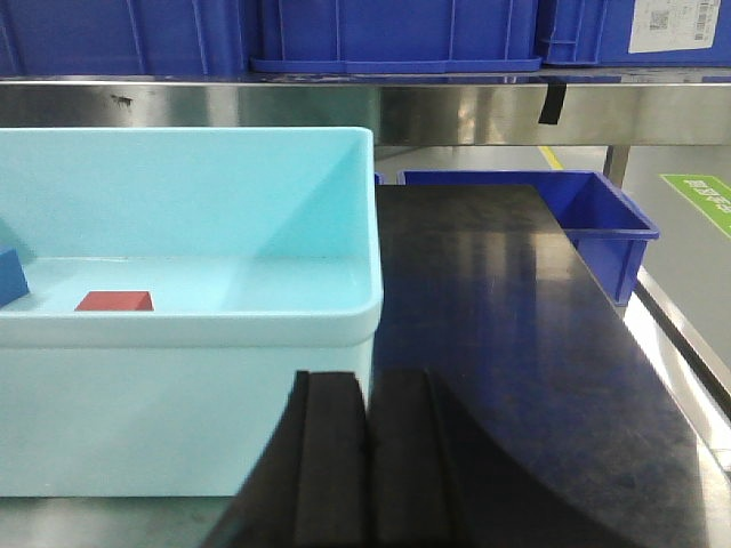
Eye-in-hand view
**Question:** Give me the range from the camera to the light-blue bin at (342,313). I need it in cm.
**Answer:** 19.5 centimeters

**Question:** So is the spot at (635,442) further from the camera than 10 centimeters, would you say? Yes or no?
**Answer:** yes

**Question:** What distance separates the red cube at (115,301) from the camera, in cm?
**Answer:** 29.8 centimeters

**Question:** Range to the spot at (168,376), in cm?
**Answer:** 20.6 centimeters

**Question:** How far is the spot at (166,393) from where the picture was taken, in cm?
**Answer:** 21.0 centimeters

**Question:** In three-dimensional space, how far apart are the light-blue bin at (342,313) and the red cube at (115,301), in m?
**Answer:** 0.160 meters

